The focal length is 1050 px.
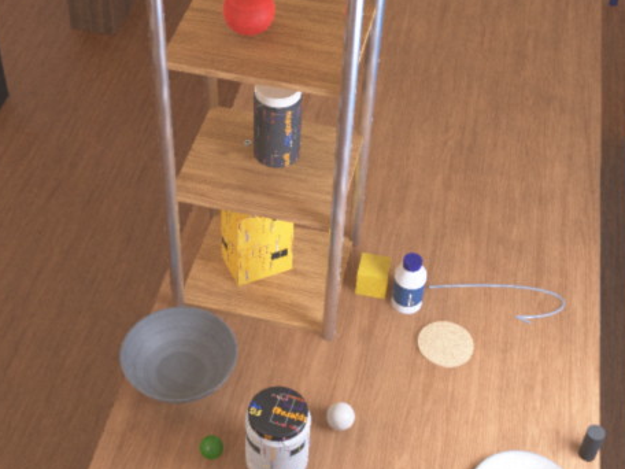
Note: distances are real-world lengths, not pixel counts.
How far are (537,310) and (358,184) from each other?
35.5cm

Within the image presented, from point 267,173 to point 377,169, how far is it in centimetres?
42.3

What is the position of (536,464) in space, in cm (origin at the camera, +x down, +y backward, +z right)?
(32.3, -149.2, 31.5)

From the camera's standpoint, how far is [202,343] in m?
1.61

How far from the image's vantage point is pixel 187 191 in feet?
4.94

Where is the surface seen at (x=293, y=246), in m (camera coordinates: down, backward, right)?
(0.019, -1.764, -0.031)

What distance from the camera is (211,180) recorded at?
5.001 feet

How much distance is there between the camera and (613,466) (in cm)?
222.3

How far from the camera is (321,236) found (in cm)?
178.2

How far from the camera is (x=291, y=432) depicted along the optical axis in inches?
54.52

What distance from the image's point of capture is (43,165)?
2.79 m

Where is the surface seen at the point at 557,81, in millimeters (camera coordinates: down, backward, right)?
(-308, -2119, 494)

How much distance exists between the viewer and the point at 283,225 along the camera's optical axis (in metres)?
1.64

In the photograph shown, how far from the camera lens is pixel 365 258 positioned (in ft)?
5.58
